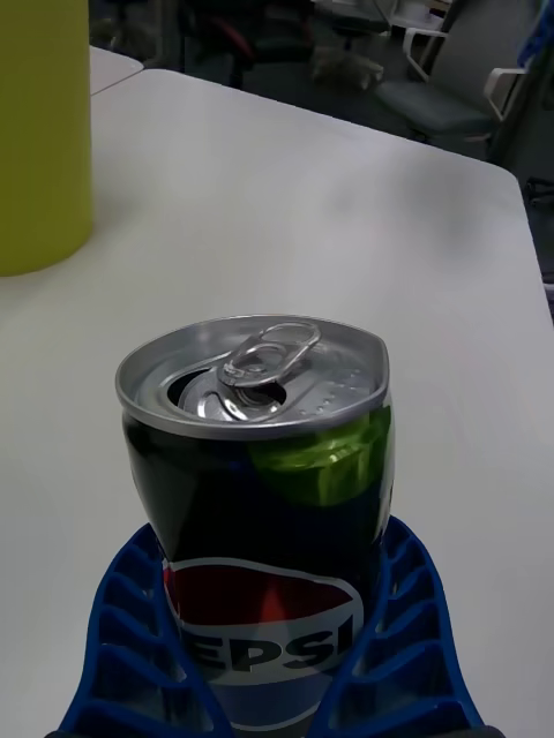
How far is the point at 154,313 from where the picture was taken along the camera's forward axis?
0.347 metres

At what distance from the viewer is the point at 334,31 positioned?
3373mm

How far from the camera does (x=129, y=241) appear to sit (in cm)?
40.2

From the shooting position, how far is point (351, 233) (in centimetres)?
47.6

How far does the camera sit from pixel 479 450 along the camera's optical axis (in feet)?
1.020

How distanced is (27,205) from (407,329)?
30.6cm

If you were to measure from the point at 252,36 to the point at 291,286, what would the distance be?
7.500ft

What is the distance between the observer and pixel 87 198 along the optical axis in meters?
0.372

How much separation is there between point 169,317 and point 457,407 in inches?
8.92

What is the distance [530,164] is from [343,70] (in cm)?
180.4

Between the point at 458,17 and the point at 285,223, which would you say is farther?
the point at 458,17

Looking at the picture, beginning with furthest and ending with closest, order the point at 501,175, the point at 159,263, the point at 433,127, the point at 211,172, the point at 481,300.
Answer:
the point at 433,127, the point at 501,175, the point at 211,172, the point at 481,300, the point at 159,263

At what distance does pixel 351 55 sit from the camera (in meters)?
3.432

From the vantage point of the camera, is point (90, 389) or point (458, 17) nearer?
point (90, 389)

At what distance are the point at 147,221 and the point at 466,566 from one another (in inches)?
15.03

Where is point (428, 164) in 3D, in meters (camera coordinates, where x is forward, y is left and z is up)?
(0.639, -0.217, 0.294)

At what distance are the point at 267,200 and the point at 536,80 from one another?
216.3 cm

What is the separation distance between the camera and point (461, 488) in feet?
0.945

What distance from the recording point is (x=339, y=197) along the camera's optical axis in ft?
1.726

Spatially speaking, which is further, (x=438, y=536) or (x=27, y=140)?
(x=27, y=140)

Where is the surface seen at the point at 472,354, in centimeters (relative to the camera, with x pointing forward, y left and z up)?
(37.8, -16.5, 1.4)

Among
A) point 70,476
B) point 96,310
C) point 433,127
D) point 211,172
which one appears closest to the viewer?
point 70,476

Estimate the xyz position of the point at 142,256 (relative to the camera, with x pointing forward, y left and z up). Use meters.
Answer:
(0.391, 0.115, 0.099)
